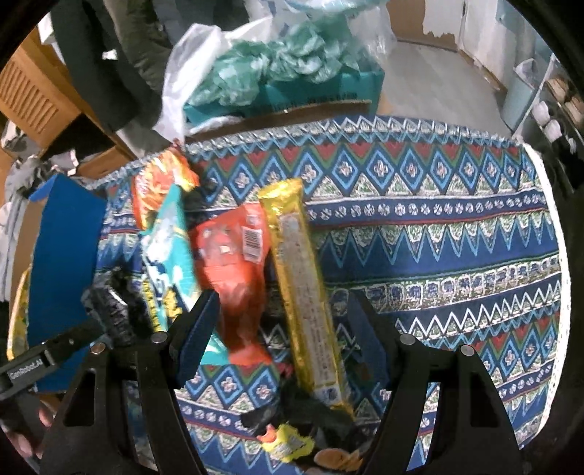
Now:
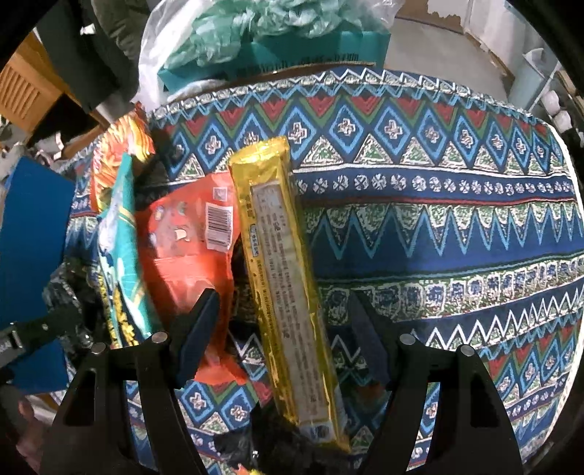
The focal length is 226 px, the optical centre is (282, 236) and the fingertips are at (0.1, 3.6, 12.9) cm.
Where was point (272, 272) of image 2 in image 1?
[295, 274]
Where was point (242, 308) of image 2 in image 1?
[268, 305]
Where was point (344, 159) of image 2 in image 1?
[343, 193]
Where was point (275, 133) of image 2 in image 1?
[292, 173]
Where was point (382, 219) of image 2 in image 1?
[371, 237]
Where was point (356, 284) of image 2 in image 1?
[353, 285]
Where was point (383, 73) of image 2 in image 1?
[374, 120]
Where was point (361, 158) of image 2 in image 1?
[355, 193]
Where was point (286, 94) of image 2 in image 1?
[299, 142]
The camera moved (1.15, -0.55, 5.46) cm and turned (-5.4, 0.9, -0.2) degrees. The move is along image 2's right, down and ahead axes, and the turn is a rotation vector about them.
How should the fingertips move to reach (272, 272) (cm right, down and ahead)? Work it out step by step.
In image 1: (295, 274)
Lens distortion: small
Without the rotation = (295, 274) rotated by (5.4, -0.9, 0.2) degrees = (291, 252)
Disparity in y = 252 - 272 = -20 px
Pixels from centre = 252 - 236 = 16 px
Depth = (focal length × move down - pixels from centre × move ahead) / disparity = (226 × (-0.55) - 16 × 5.46) / (-20) = (-124.3 - 87.36) / (-20) = -211.66 / (-20) = 10.6 cm
Right of the camera = (x - centre x) × depth / focal length = (272 - 282) × 10.6 / 226 = -0.5 cm
Down from the camera = (y - centre y) × depth / focal length = (272 - 236) × 10.6 / 226 = 1.7 cm
From the fingertips = (right, down, depth) - fingertips = (-0.5, 1.7, 10.6) - (0.1, 3.6, 12.9) = (-0.6, -1.9, -2.3) cm
Is that point where the fingertips would close? no
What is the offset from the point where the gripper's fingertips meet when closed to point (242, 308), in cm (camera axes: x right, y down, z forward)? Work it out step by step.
In image 1: (268, 305)
Lens distortion: small
Without the rotation = (268, 305) rotated by (5.4, -0.9, 0.2) degrees = (265, 282)
Disparity in y = 282 - 308 = -26 px
Pixels from centre = 282 - 236 = 46 px
Depth = (focal length × move down - pixels from centre × move ahead) / disparity = (226 × (-0.55) - 46 × 5.46) / (-26) = (-124.3 - 251.16) / (-26) = -375.46 / (-26) = 14.4 cm
Right of the camera ≈ -2.7 cm
Down from the camera ≈ 4.8 cm
From the fingertips = (right, down, depth) - fingertips = (-2.7, 4.8, 14.4) - (0.1, 3.6, 12.9) = (-2.8, 1.2, 1.5) cm
Is that point where the fingertips would close? maybe
